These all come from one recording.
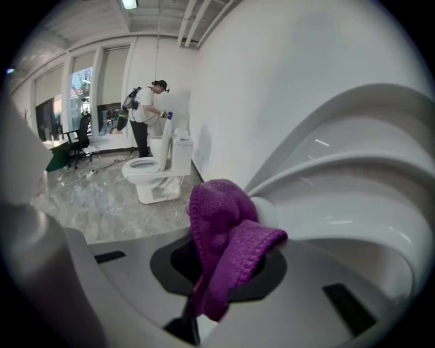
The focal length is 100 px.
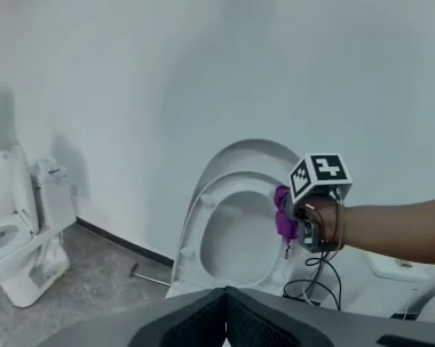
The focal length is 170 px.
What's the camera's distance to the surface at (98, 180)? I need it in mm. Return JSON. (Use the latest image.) {"value_mm": 1092}
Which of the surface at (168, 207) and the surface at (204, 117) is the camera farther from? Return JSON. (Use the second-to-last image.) {"value": "surface at (204, 117)"}
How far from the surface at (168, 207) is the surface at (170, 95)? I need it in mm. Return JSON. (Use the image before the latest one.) {"value_mm": 2421}
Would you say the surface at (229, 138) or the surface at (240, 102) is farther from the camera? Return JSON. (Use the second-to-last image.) {"value": "surface at (229, 138)"}
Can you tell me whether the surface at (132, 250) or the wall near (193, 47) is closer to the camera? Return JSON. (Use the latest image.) {"value": "wall near (193, 47)"}
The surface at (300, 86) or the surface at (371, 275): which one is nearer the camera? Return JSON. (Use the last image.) {"value": "surface at (371, 275)"}
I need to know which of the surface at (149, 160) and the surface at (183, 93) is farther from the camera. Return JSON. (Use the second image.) {"value": "surface at (149, 160)"}
